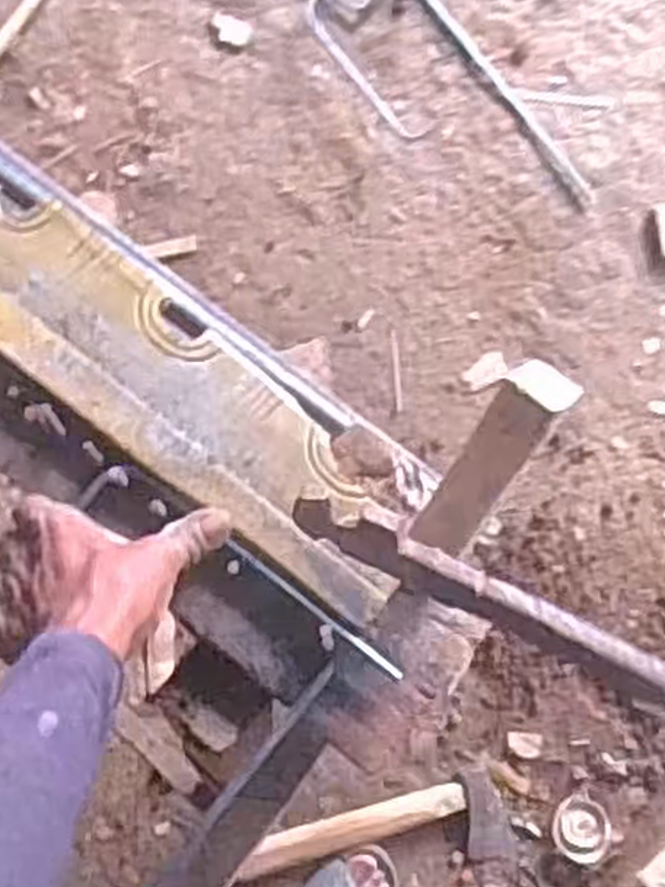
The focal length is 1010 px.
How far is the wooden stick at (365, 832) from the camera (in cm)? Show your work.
Endpoints: (239, 867), (465, 795)
Physical size ≈ 30.2 cm
Size in pixels = √((465 − 239)² + (867 − 795)²) = 237 px
Depth = focal length × physical size / size in pixels = 1010 × 30.2 / 237 = 128.7 cm
